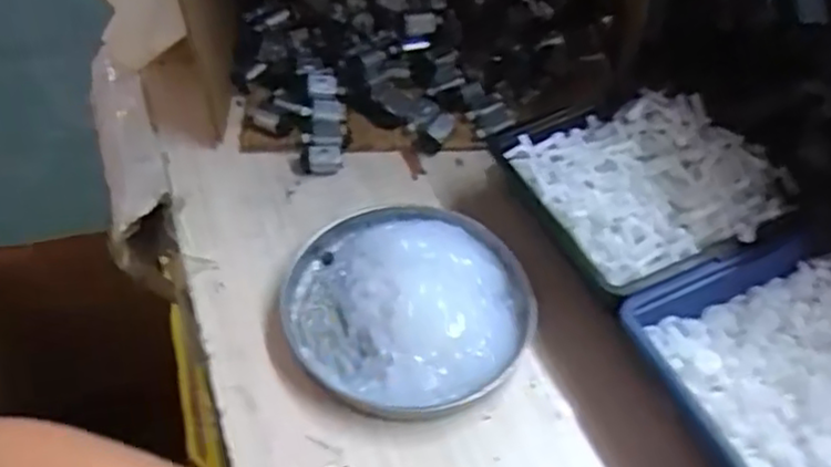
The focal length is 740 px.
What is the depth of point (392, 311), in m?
0.426
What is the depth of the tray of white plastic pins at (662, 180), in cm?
46.0
